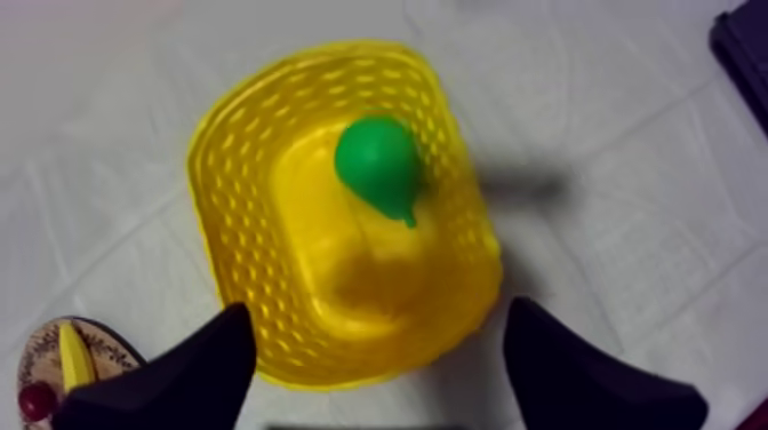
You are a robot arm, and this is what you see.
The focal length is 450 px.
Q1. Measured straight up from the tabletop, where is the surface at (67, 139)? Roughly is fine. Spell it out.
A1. zero centimetres

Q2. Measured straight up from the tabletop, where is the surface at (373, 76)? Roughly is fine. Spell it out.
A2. six centimetres

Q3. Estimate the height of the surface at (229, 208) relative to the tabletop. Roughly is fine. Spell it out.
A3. seven centimetres

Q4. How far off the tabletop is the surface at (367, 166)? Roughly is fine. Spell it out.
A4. four centimetres

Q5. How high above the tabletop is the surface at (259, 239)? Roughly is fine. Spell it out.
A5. four centimetres

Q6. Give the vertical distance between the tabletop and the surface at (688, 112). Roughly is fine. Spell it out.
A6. zero centimetres

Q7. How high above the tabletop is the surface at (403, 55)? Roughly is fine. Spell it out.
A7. ten centimetres

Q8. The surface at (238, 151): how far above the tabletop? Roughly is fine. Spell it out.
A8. six centimetres

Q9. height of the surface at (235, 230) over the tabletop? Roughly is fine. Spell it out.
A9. six centimetres

